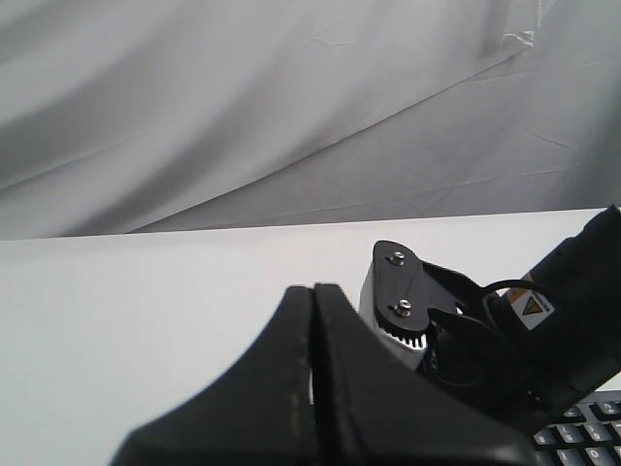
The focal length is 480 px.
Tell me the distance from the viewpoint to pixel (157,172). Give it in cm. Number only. 74.3
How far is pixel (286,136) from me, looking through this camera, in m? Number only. 0.727
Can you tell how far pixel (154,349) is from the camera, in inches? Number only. 13.8
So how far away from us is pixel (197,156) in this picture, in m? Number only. 0.737
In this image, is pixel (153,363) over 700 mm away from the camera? no
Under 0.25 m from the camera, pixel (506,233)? no
